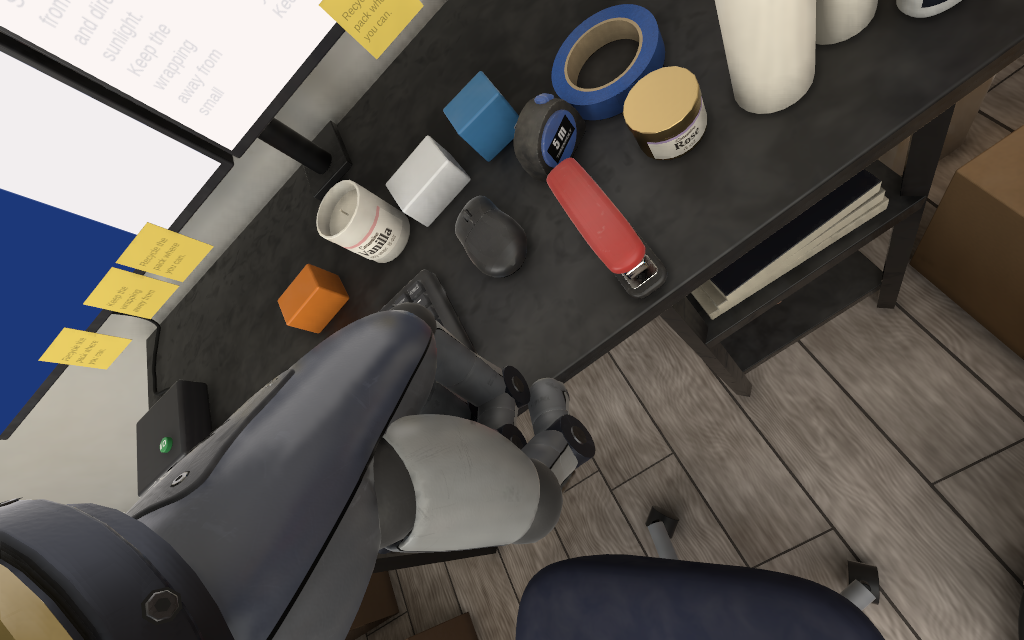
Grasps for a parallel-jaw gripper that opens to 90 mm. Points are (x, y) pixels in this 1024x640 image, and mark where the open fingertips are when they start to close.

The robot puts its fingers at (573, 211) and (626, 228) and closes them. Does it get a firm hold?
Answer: No

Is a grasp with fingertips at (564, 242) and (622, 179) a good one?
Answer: Yes

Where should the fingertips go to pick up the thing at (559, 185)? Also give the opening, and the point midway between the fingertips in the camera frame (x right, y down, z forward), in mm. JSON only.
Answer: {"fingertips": [[574, 240], [625, 198]], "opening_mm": 57, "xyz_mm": [78, -89, 418]}

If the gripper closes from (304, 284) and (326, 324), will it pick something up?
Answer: Yes

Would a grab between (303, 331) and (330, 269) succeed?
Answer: Yes

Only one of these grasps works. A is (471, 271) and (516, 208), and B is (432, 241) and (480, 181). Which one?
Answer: A

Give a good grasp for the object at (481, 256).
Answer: [[471, 269], [518, 210]]

